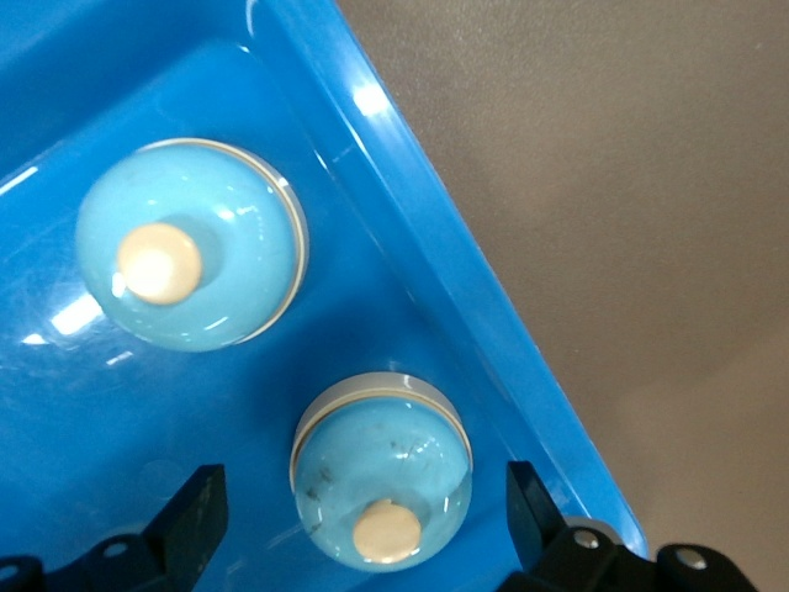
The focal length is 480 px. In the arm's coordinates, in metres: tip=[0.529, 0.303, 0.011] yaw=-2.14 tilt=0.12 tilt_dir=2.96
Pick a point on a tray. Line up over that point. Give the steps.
Tray: at (111, 418)
Where the gripper would land: (365, 471)
Gap right in the image ~ -0.089 m
Gap up in the image ~ 0.018 m
Image right, in the arm's axes = (cos(yaw), sin(yaw)) = (cos(-2.14), sin(-2.14)) = (-0.539, -0.842)
Image up, in the arm's axes = (-sin(yaw), cos(yaw)) = (0.842, -0.539)
Move = gap right * image right + gap up * image up = -0.089 * (-0.539, -0.842) + 0.018 * (0.842, -0.539) = (0.063, 0.065) m
Goal = tip + move = (0.529, 0.303) + (0.063, 0.065) = (0.592, 0.368) m
Length of the move = sqrt(0.063**2 + 0.065**2) = 0.091 m
Lined up before moving (within 0.02 m)? 0.091 >= 0.02, so no
